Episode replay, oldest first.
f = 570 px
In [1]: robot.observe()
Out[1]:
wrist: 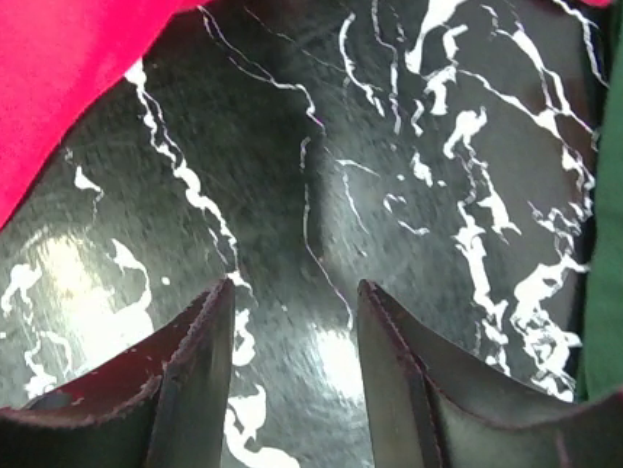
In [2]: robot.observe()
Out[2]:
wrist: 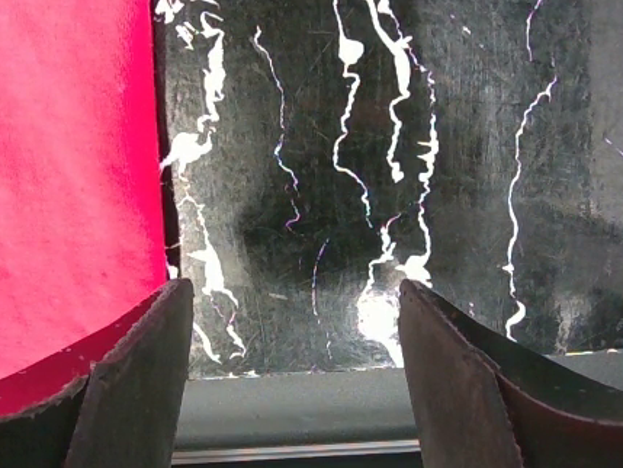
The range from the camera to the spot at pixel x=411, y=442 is 0.20 m.
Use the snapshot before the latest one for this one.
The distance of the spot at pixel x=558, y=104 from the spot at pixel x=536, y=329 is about 0.10 m.
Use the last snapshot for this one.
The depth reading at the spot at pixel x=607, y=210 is 0.17 m.
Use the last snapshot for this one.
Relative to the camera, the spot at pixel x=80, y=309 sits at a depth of 0.18 m.
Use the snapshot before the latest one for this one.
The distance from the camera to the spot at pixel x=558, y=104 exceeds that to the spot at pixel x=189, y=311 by 0.11 m.
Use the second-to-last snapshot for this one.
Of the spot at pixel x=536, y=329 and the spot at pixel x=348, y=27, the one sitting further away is the spot at pixel x=536, y=329.
